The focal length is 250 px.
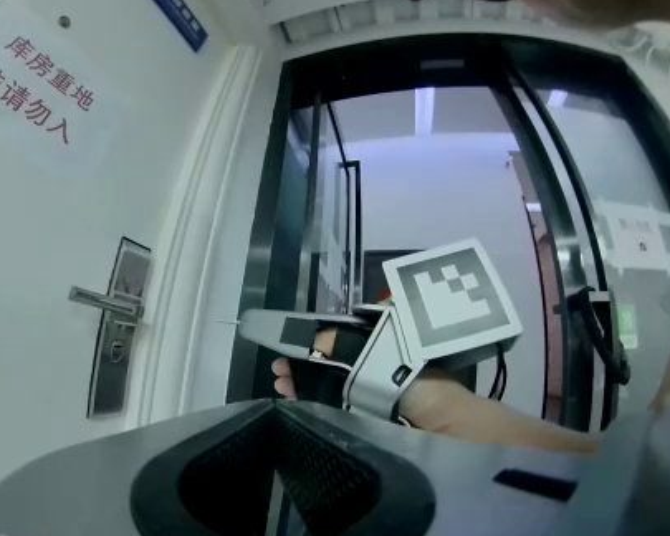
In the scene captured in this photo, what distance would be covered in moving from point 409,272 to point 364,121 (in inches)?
181.40

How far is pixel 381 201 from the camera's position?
381.8 centimetres

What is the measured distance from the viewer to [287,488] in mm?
85

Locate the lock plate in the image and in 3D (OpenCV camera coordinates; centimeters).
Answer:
(118, 330), at (-36.6, 10.8, 31.5)

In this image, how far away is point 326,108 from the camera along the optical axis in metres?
1.21

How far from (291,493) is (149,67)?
28.53 inches

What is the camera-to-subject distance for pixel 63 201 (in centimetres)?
22.9

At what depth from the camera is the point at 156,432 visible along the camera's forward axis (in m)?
0.06

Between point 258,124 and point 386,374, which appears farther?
point 258,124

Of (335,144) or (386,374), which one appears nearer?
(386,374)

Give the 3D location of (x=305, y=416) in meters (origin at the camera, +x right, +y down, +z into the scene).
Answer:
(-0.009, 0.059, 0.090)

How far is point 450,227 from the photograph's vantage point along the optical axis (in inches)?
140.52

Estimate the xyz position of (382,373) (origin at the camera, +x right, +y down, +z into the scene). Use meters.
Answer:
(0.028, 0.056, 0.133)

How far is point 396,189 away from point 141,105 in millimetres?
3841

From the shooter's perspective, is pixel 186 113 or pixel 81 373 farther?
pixel 186 113

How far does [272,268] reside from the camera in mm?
706

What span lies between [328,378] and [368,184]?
4032mm

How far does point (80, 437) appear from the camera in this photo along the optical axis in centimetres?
21.2
